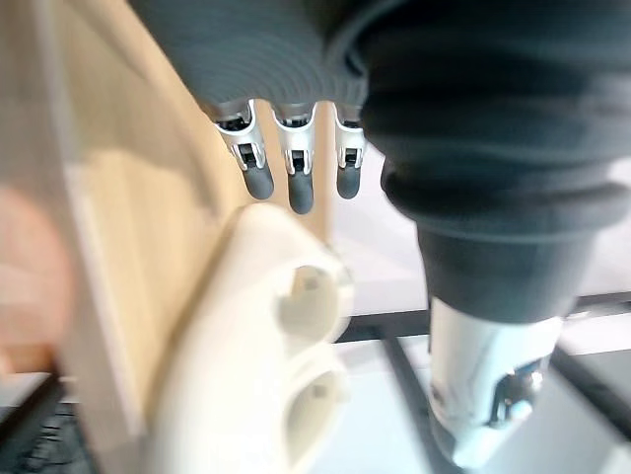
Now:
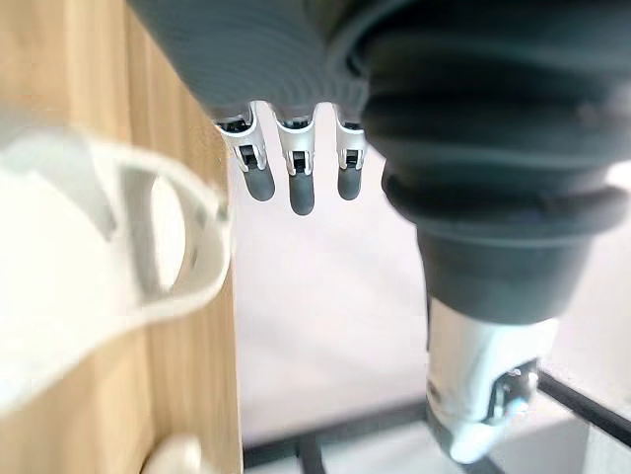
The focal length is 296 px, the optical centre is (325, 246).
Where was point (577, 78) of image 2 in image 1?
on the gripper
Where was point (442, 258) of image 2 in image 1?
on the gripper
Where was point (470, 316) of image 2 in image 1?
on the gripper
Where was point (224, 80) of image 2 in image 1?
on the gripper
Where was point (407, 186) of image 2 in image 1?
on the gripper
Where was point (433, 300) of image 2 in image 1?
on the gripper
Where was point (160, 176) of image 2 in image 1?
hidden
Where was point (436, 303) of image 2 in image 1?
on the gripper
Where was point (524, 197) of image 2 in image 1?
on the gripper
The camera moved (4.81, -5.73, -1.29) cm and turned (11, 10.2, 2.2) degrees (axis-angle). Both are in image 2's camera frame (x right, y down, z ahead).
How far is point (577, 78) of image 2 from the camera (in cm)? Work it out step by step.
Match in image 1: it moves with the camera, so can't triangulate
Depth ≈ 4.2 cm
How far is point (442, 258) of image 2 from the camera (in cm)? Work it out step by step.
Match in image 1: it moves with the camera, so can't triangulate
Depth ≈ 6.5 cm
